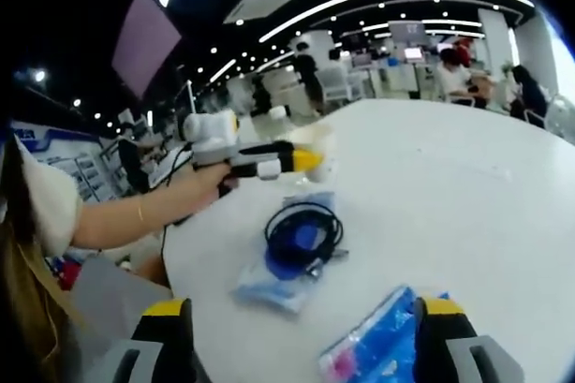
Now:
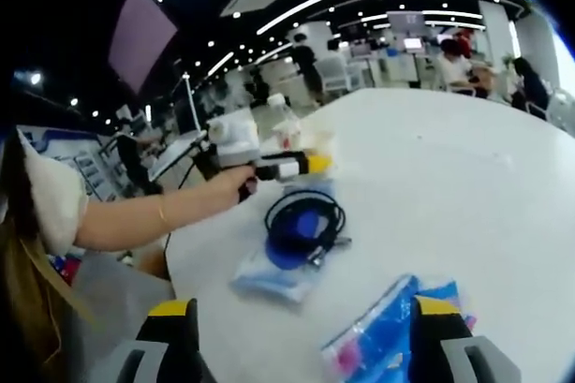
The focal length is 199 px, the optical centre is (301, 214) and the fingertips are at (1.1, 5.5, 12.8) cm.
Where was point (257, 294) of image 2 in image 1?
[256, 303]
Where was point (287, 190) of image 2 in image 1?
[287, 202]
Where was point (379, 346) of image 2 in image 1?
[374, 354]
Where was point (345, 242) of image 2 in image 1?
[342, 254]
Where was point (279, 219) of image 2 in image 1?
[278, 231]
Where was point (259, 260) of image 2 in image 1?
[258, 271]
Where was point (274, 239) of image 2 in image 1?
[274, 250]
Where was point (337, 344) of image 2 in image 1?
[333, 352]
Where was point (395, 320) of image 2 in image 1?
[390, 329]
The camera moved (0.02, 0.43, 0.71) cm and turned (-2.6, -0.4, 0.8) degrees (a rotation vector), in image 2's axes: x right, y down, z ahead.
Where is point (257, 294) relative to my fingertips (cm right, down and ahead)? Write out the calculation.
Same point in image 1: (256, 303)
Lens distortion: small
With the camera's turn undone = (256, 303) rotated by (2.6, 0.4, -0.8) degrees = (259, 293)
Disparity in x = 259 - 257 = 2 px, too small to triangulate
Estimated depth: about 24.4 cm
Right of the camera: about -5.9 cm
Down from the camera: about 10.6 cm
From the fingertips = (right, down, depth) - fingertips = (-5.9, 10.6, 24.4) - (1.1, 5.5, 12.8) = (-7.0, 5.1, 11.6) cm
If I closed now, would that point be between the fingertips? no
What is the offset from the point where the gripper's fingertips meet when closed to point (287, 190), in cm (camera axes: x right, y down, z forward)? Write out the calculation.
Same point in image 1: (287, 202)
Lens distortion: small
With the camera's turn undone = (287, 202) rotated by (2.6, 0.4, -0.8) degrees = (288, 193)
Disparity in y = 193 - 190 = 3 px, too small to triangulate
Estimated depth: about 36.1 cm
Right of the camera = (x - centre x) * depth / focal length = (287 - 301) * 36.1 / 199 = -2.5 cm
Down from the camera = (y - centre y) * depth / focal length = (190 - 214) * 36.1 / 199 = -4.4 cm
From the fingertips = (right, down, depth) - fingertips = (-2.5, -4.4, 36.1) - (1.1, 5.5, 12.8) = (-3.6, -9.9, 23.3) cm
If I closed now, would that point be between the fingertips? no
